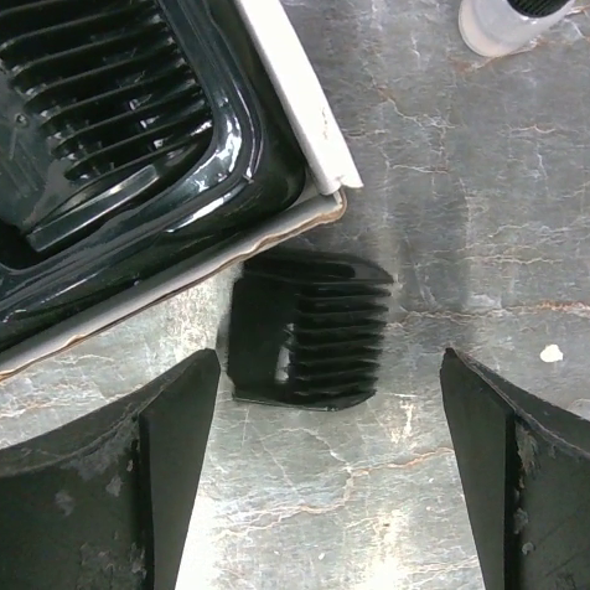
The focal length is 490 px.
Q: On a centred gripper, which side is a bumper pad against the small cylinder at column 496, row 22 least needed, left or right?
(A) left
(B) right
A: A
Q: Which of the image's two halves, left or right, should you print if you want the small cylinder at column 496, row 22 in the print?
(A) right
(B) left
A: A
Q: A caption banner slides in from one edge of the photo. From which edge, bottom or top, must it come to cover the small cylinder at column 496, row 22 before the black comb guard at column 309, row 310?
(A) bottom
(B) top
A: B
